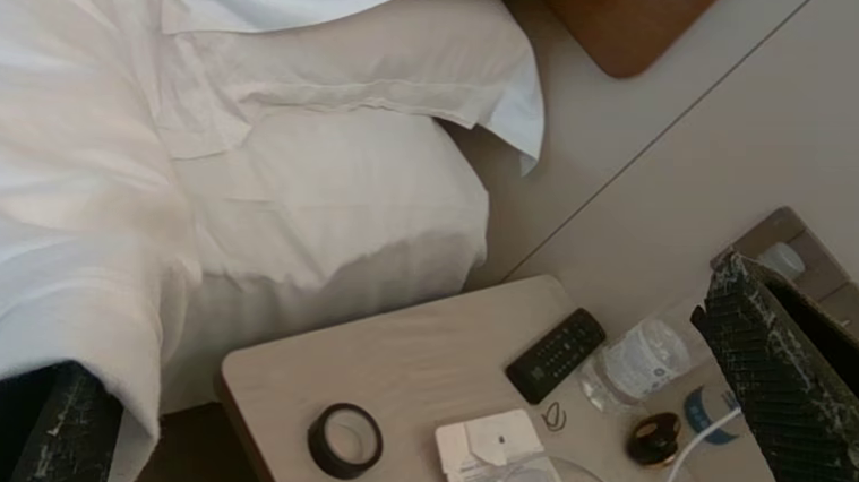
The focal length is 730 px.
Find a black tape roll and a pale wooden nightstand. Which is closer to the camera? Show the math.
Black tape roll: pixel (345, 419), depth ≈ 57.0 cm
Pale wooden nightstand: pixel (411, 362), depth ≈ 66.1 cm
Comparison: 57.0 < 66.1
Closer: black tape roll
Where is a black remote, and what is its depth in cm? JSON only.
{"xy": [537, 371], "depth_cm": 73.2}
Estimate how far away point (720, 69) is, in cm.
69.8
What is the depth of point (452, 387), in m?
0.674
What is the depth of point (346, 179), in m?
0.637
